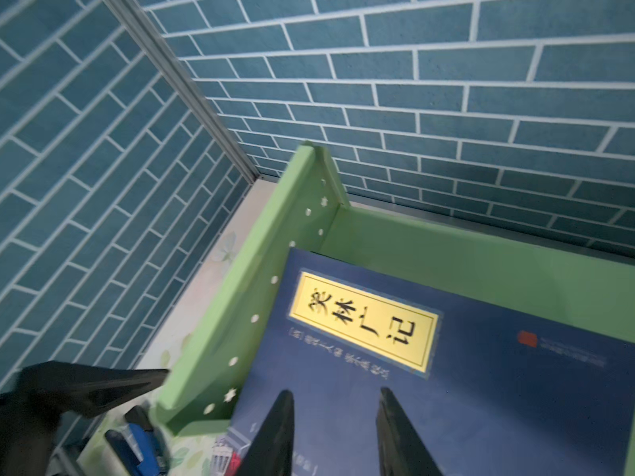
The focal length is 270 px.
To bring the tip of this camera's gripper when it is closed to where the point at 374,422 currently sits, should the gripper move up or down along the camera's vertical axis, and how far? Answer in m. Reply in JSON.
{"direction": "down", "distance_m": 0.039}

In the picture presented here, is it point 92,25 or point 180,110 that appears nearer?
point 92,25

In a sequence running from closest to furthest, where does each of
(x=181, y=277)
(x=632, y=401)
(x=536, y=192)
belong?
(x=632, y=401)
(x=536, y=192)
(x=181, y=277)

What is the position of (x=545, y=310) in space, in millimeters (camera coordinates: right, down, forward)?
(152, 45, 170)

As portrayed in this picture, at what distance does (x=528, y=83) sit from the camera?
29.0 cm

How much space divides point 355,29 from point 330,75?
3.02 inches

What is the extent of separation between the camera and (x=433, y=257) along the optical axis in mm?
213

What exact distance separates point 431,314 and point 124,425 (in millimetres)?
640

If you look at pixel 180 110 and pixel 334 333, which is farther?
pixel 180 110

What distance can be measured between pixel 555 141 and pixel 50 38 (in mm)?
740

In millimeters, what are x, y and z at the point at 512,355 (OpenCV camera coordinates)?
(93, 52, 122)

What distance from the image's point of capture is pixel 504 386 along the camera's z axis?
0.392 feet

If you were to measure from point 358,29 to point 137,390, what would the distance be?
1.359 ft

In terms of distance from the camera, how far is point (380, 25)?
323mm

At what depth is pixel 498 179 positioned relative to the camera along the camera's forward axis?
1.340 feet

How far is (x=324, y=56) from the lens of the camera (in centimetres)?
39.2

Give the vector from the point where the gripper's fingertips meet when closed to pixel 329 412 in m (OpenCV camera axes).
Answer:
(0.004, 0.040, 0.060)

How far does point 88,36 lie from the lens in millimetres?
488

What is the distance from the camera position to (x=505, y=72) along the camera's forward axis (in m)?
0.293

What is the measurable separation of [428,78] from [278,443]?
39.3cm

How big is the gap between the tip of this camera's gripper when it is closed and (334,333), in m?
0.075

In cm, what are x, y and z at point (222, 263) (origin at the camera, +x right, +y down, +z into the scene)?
(-22.8, 6.2, 66.1)

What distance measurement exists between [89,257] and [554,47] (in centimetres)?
76.8

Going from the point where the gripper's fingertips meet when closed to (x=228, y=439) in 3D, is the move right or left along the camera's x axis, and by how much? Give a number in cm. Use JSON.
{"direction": "left", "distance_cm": 6.0}

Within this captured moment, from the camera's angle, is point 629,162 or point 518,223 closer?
point 629,162

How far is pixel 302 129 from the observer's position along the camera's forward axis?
21.57 inches

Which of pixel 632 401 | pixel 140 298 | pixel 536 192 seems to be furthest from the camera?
pixel 140 298
